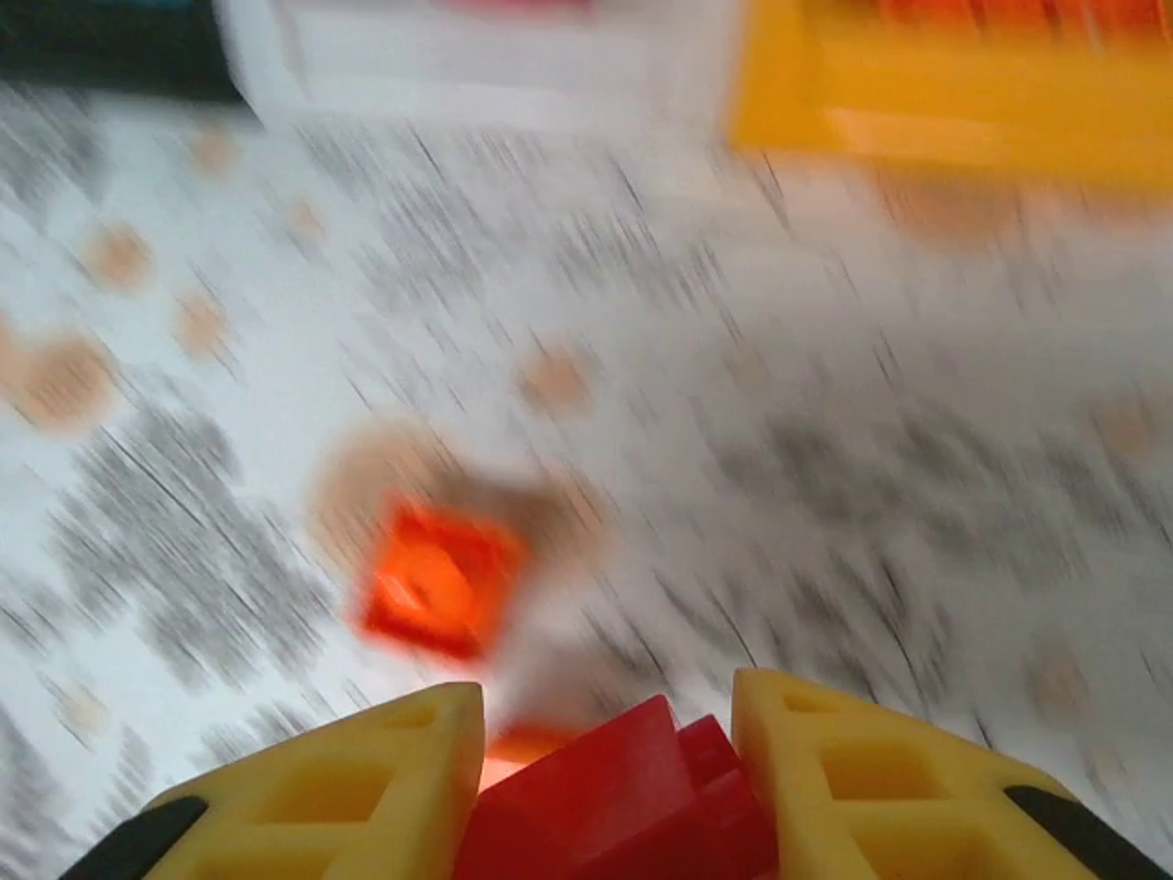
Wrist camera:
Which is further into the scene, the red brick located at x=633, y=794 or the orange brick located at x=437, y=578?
Between the red brick located at x=633, y=794 and the orange brick located at x=437, y=578, the more distant from the lens is the orange brick.

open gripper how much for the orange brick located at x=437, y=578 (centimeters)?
A grasp on the orange brick located at x=437, y=578 requires a jaw opening of about 3.1 cm.

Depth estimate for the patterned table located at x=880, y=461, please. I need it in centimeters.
From where the picture was taken, the patterned table located at x=880, y=461 is about 17.3 cm away.

